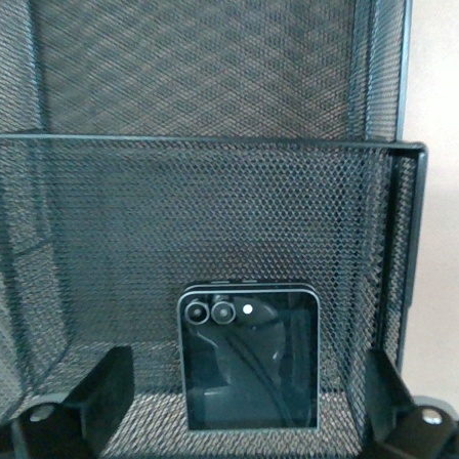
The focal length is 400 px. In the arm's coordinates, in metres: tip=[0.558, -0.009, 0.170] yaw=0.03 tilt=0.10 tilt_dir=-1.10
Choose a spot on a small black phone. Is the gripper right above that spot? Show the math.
Small black phone: pixel (248, 333)
Going straight down, the gripper lands at: (253, 323)
Gap right in the image ~ -0.003 m
Gap up in the image ~ -0.006 m
Image right, in the arm's axes = (cos(yaw), sin(yaw)) = (cos(0.03), sin(0.03)) = (1.000, 0.030)
Image up, in the arm's axes = (-sin(yaw), cos(yaw)) = (-0.030, 1.000)
Move = gap right * image right + gap up * image up = -0.003 * (1.000, 0.030) + (-0.006) * (-0.030, 1.000) = (-0.003, -0.006) m
Target = tip + move = (0.558, -0.009) + (-0.003, -0.006) = (0.555, -0.015) m
Distance to move = sqrt((-0.003)**2 + (-0.006)**2) = 0.007 m
Lined up (within 0.02 m)? 0.007 < 0.02, so yes
